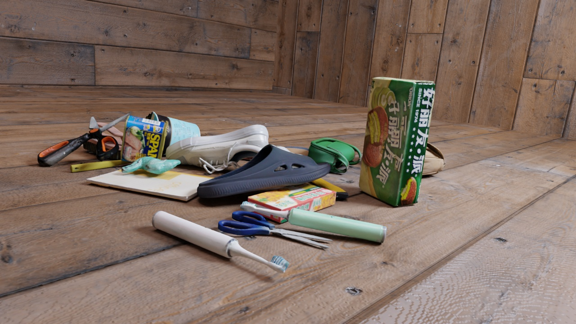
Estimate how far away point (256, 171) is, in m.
0.727
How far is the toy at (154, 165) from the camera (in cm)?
83.1
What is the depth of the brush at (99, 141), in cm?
97.5
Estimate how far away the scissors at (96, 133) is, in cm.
90.1
